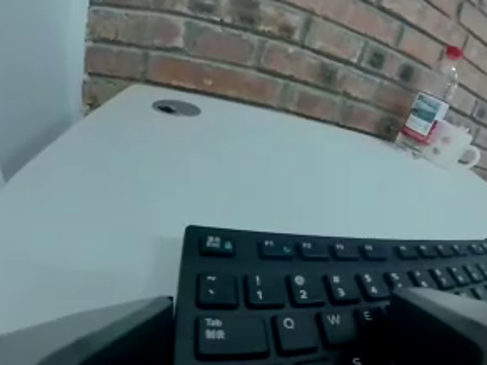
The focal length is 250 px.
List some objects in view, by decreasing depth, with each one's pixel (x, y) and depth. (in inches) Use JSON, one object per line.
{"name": "white mug", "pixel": [449, 145], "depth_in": 18.0}
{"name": "clear plastic bottle", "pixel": [427, 110], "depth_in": 16.3}

